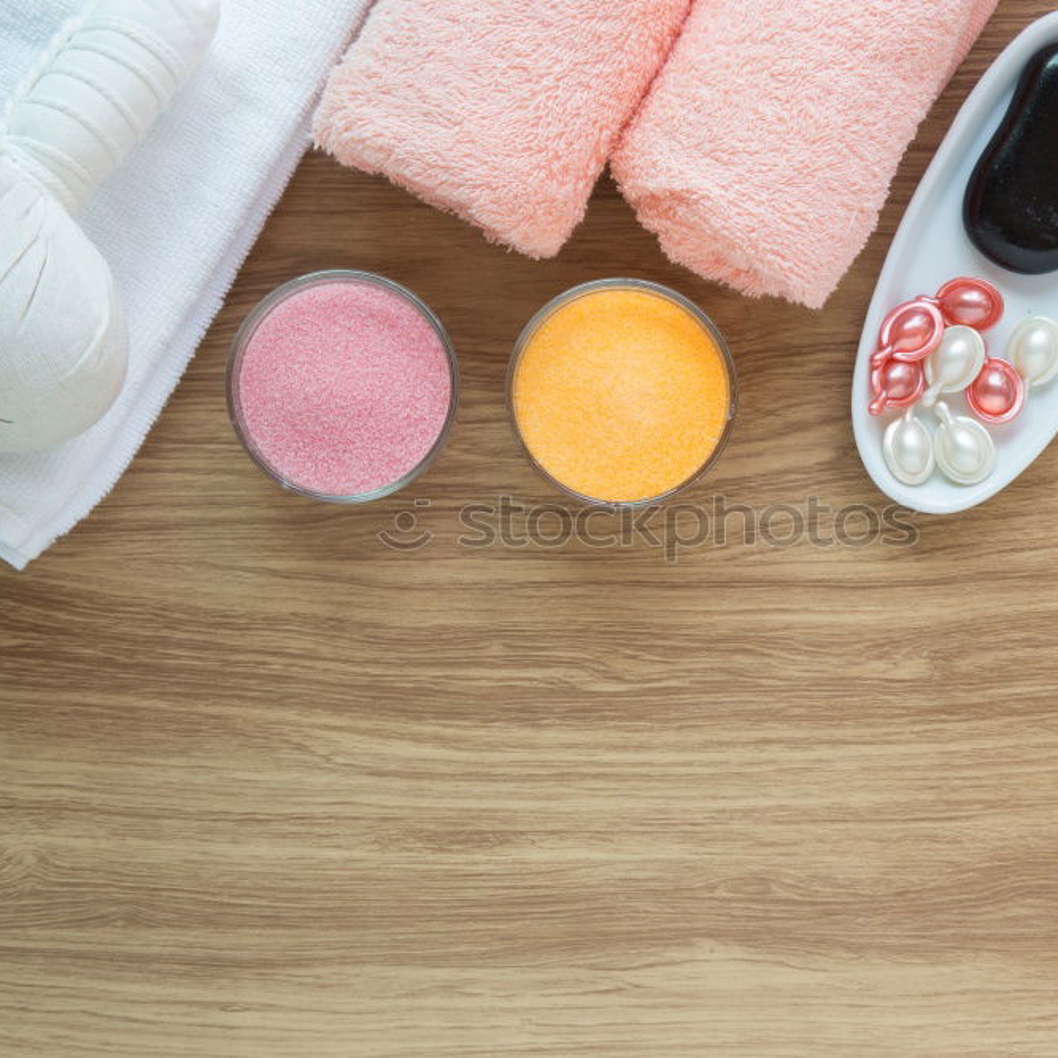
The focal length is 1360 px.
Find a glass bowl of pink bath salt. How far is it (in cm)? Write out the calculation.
Location: (342, 386)
Edge pixels: (308, 274), (375, 498)
Span in the image = √((375 − 308)² + (498 − 274)²) = 234 px
Physical span ≈ 6.4 cm
Depth = focal length × physical span / span in the image = 1360 × 6.4 / 234 = 37.2 cm
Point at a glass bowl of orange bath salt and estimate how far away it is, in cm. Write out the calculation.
Location: (621, 391)
Edge pixels: (532, 318), (709, 464)
Span in the image = √((709 − 532)² + (464 − 318)²) = 229 px
Physical span ≈ 6.4 cm
Depth = focal length × physical span / span in the image = 1360 × 6.4 / 229 = 38.0 cm
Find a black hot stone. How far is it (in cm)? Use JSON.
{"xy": [1054, 164], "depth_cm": 37.5}
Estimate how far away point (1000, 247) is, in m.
0.384
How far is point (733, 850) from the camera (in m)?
0.417
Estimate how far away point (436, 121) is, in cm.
34.5
